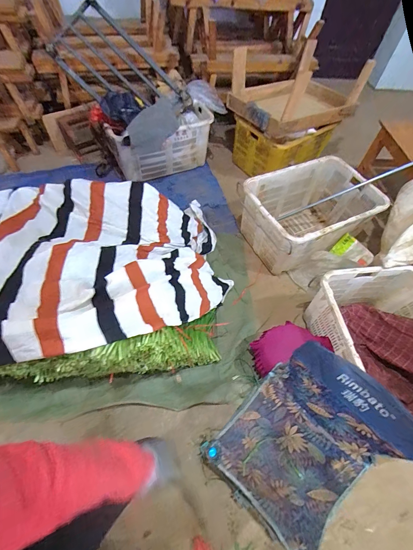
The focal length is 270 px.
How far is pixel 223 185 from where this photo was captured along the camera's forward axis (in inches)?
76.66

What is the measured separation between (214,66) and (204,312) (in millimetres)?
1666

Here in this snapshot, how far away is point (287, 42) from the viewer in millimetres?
1989

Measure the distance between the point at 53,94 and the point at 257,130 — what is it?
1351mm

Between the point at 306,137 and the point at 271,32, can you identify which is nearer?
the point at 306,137

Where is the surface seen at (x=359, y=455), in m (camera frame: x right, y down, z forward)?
(0.452, 0.532, 0.799)

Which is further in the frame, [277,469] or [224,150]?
[224,150]

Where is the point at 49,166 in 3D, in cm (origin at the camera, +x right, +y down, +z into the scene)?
(-102.6, -71.1, 177.6)

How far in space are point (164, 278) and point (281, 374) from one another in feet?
1.83

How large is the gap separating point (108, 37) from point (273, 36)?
3.948 feet

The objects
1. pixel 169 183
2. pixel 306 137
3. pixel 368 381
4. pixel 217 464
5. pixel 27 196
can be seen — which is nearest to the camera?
pixel 368 381

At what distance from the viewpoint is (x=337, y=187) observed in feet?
5.32

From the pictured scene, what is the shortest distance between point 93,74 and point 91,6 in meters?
0.34

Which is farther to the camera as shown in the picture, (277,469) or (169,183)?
(169,183)

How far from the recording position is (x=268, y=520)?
0.76 metres

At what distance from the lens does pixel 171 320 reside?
100.3 centimetres

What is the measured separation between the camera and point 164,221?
4.348ft

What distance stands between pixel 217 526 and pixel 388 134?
6.827 ft

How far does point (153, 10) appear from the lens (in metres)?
2.03

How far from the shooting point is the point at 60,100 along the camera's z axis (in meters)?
1.82

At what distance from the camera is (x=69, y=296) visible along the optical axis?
857mm

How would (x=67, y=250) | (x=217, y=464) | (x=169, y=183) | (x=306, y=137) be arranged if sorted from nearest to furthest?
(x=217, y=464), (x=67, y=250), (x=306, y=137), (x=169, y=183)

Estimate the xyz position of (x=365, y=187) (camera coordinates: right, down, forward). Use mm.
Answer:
(867, -477, 1479)
